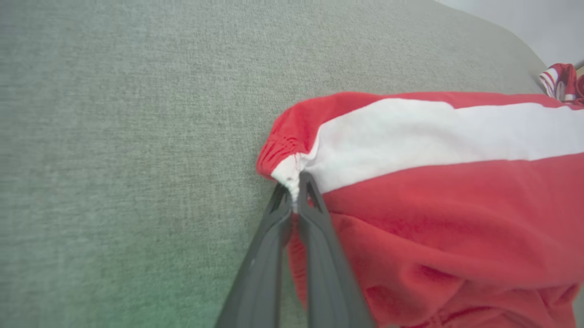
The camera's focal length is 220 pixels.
Q: How far into the scene is the spot at pixel [128, 97], counting from the camera, in inches? Return JSON.
A: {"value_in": 4.1}
Q: Give me the range from the camera to the spot at pixel [54, 228]. In inches, please. Return JSON.
A: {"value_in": 3.1}
Q: How far are the spot at pixel [128, 97] and the spot at pixel [161, 141] from each other, in inches? Return JSON.
A: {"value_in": 1.1}
Q: The spot at pixel [259, 191] is how far from the spot at pixel [329, 186], in inches? Return JSON.
A: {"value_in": 1.4}
Q: For this image, is the spot at pixel [329, 186] less than 2 inches away from the camera? Return JSON.
A: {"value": false}
Q: Say the depth of the spot at pixel [387, 127]. In inches, please. Return JSON.
A: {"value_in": 4.6}
Q: How far off is the spot at pixel [387, 127] from the spot at pixel [54, 228], in inches? Return JSON.
A: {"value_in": 6.1}
Q: Please tell me the depth of the spot at pixel [75, 58] as seen from the camera. In inches, please. Return JSON.
A: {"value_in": 4.0}
